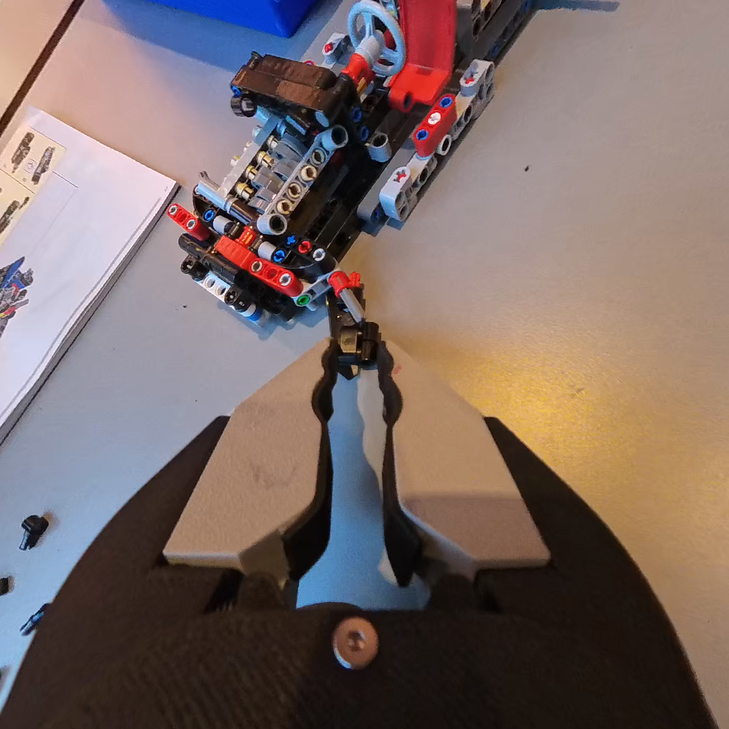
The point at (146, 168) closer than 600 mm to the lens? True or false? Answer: True
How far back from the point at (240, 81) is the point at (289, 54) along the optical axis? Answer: 78 mm
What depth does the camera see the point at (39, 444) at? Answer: 205 mm
